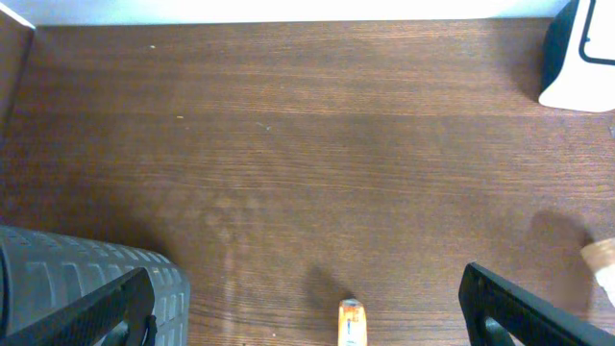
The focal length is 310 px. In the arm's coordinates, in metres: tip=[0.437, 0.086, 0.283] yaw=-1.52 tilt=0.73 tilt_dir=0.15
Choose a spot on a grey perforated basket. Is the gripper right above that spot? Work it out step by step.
Grey perforated basket: at (59, 265)
Going straight down, the gripper lands at: (328, 266)
Gap right in the image ≈ -0.150 m
Gap up in the image ≈ 0.002 m
Image right, in the arm's axes = (cos(yaw), sin(yaw)) = (cos(-1.52), sin(-1.52)) = (0.051, -0.999)
Image up, in the arm's axes = (-sin(yaw), cos(yaw)) = (0.999, 0.051)
Move = gap right · image right + gap up · image up = -0.150 · (0.051, -0.999) + 0.002 · (0.999, 0.051) = (-0.006, 0.150) m
Target = tip + move = (0.437, 0.086) + (-0.006, 0.150) = (0.431, 0.236) m
Length of the move = √((-0.006)² + 0.150²) = 0.150 m
Lined up (within 0.02 m)? 0.150 ≥ 0.02, so no
